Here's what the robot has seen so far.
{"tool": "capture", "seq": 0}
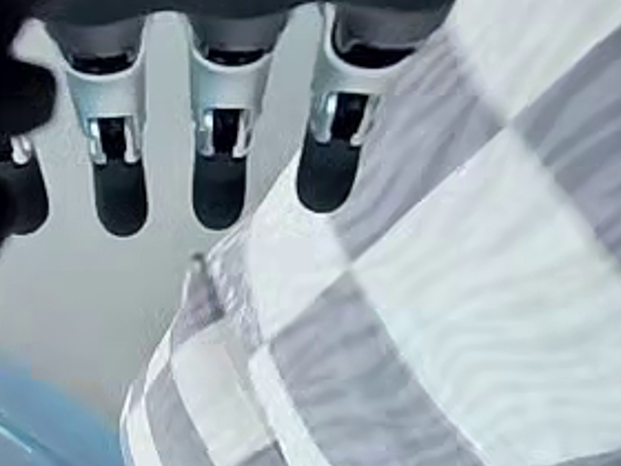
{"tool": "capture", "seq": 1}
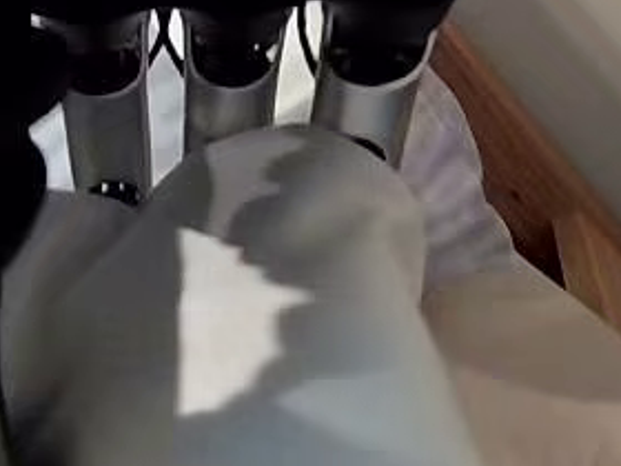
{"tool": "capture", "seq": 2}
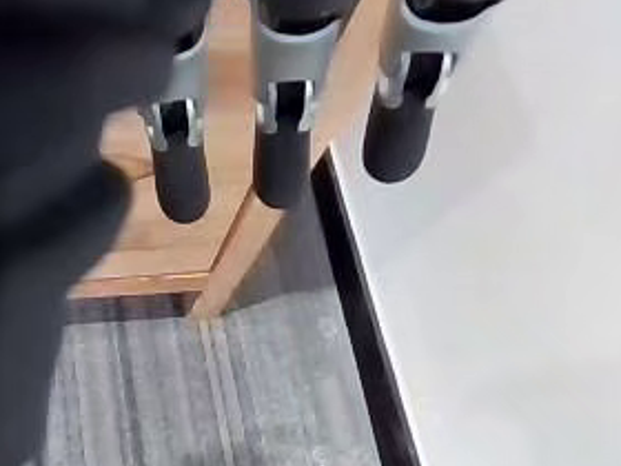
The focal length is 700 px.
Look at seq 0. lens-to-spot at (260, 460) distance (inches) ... 25.1
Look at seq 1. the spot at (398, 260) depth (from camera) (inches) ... 5.7
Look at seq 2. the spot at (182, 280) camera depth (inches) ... 23.1
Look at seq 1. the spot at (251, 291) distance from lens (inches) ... 5.1
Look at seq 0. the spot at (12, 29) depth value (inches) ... 2.5
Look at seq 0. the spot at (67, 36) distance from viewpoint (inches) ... 5.6
